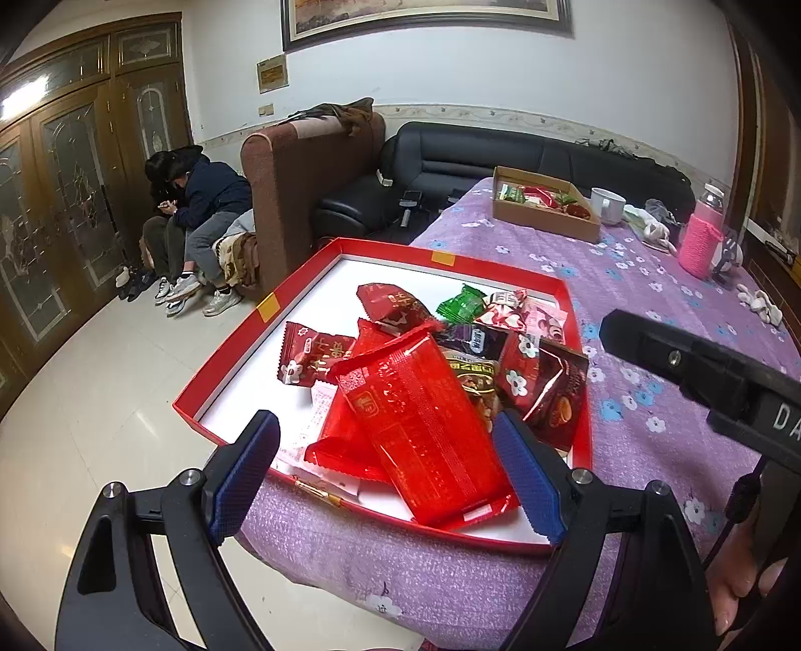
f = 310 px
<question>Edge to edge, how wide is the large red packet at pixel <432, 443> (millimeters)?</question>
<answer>51 mm.</answer>
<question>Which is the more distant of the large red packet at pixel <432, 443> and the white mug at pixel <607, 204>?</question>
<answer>The white mug.</answer>
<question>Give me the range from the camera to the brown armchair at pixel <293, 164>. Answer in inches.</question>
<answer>43.9 in.</answer>
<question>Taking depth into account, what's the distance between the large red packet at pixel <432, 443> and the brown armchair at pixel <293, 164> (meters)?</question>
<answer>1.289 m.</answer>
